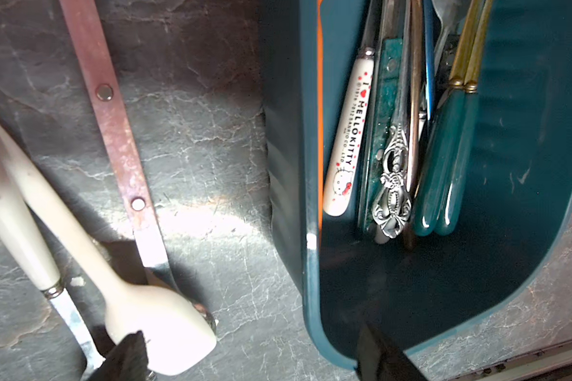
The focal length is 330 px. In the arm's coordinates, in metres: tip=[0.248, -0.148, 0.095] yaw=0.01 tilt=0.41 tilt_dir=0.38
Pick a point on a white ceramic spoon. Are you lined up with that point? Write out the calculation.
White ceramic spoon: at (150, 308)
Going straight down, the gripper lands at: (194, 217)
Error right in the picture ≈ -0.027 m
Error up in the picture ≈ -0.027 m
Picture right, in the arm's axes = (cos(yaw), sin(yaw)) = (cos(0.01), sin(0.01)) = (1.000, 0.010)
Picture up, in the arm's axes = (-sin(yaw), cos(yaw)) = (-0.010, 1.000)
Move = error right × picture right + error up × picture up = -0.027 × (1.000, 0.010) + (-0.027) × (-0.010, 1.000) = (-0.027, -0.027) m
Goal = tip + move = (0.248, -0.148) + (-0.027, -0.027) = (0.221, -0.175) m
Length of the move = √((-0.027)² + (-0.027)²) = 0.038 m
Lined up (within 0.02 m)? 0.038 ≥ 0.02, so no
